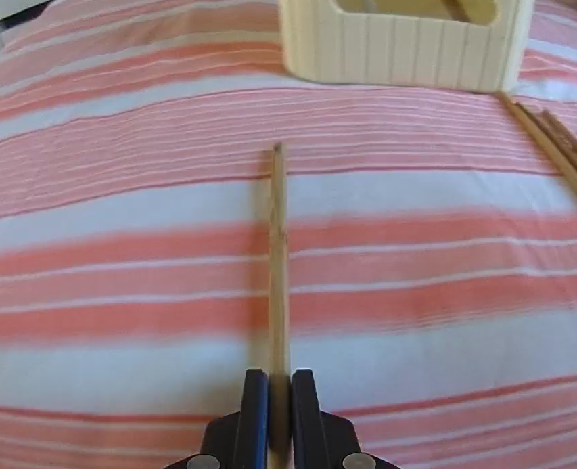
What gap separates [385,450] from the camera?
108mm

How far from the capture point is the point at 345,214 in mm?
172

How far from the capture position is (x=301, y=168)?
193mm

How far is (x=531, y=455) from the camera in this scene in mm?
101

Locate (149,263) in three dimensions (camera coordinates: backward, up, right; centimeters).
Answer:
(-15.9, -1.1, -5.5)

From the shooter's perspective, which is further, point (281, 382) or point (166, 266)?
point (166, 266)

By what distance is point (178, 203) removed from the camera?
0.596 feet

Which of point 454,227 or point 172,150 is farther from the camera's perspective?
point 172,150

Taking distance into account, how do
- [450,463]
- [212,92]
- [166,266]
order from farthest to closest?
[212,92] > [166,266] > [450,463]

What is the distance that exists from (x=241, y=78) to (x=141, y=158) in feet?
0.306

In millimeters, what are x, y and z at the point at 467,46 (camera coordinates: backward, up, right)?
(-220, 116, 109)

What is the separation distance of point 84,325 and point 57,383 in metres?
0.025

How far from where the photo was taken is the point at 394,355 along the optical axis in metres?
0.129

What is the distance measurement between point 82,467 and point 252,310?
0.080 meters

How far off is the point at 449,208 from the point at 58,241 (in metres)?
0.176

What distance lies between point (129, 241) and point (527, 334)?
0.529 feet

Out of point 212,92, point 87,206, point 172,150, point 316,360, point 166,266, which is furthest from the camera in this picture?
point 212,92

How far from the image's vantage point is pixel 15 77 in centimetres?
32.2

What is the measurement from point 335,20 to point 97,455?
239 millimetres

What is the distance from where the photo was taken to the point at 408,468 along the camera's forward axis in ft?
0.340

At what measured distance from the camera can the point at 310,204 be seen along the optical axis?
6.95 inches

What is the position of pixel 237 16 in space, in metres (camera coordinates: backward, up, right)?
(-0.345, 0.201, -0.044)

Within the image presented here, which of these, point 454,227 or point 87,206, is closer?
point 454,227
